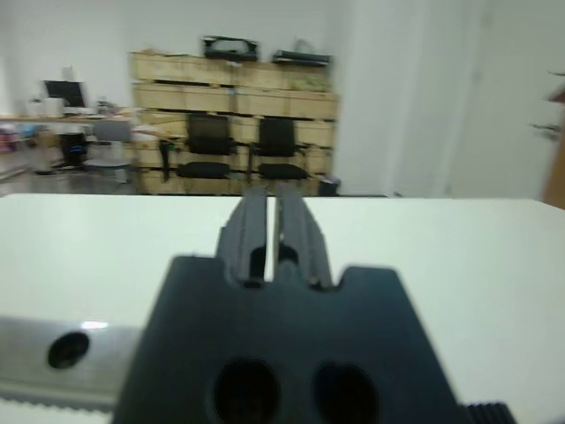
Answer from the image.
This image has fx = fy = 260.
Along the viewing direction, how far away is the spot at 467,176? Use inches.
Close to 98.6 inches.
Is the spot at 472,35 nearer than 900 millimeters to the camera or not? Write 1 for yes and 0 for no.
0
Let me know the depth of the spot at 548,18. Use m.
Close to 1.723 meters.
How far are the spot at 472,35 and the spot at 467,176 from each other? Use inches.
approx 51.1 inches
